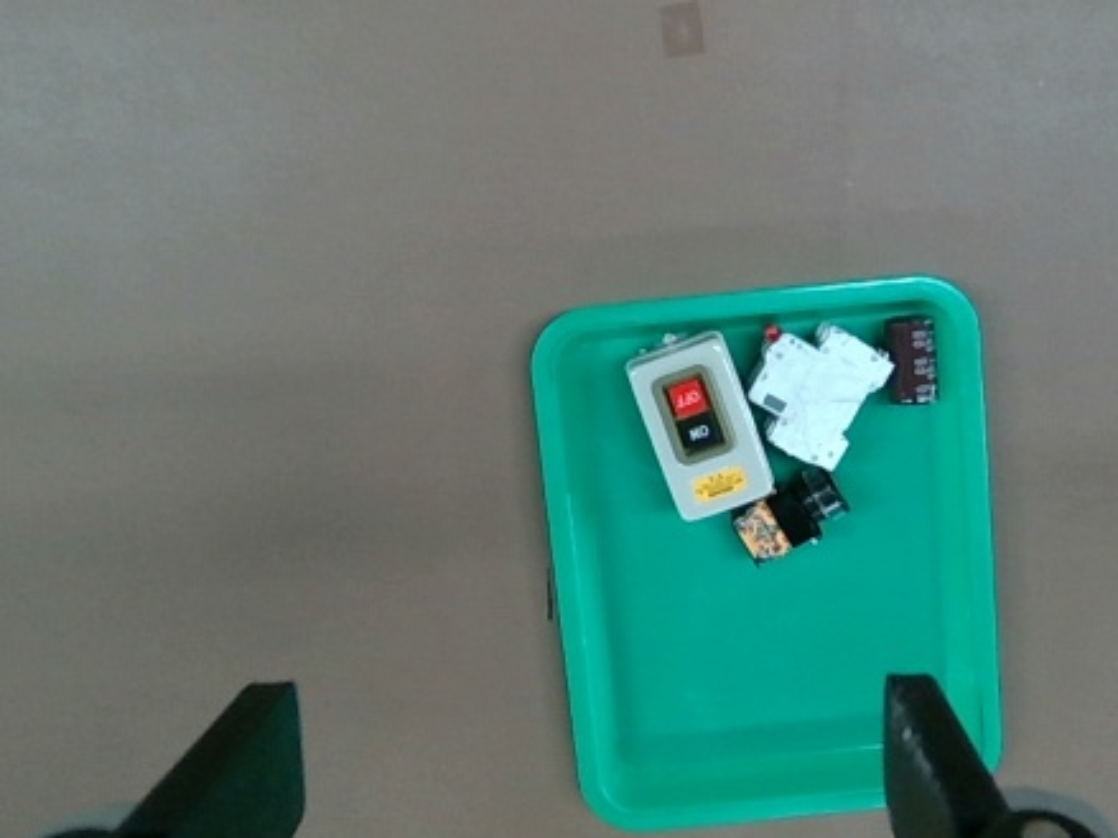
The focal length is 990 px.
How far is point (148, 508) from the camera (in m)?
0.613
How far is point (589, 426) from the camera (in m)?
0.602
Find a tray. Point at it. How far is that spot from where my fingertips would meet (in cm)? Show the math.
Where the fingertips would meet: pixel (598, 697), depth ≈ 16.4 cm
Tray: pixel (721, 676), depth ≈ 62.9 cm
Forward = object depth − fingertip depth = 62.9 − 16.4 = 46.5 cm
Right of the fingertips ≈ 5.0 cm
Down from the fingertips ≈ 16.2 cm
Total distance = √(forward² + right² + down²) = √(46.5² + 5.0² + 16.2²) = 49.5 cm
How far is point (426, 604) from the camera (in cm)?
62.2
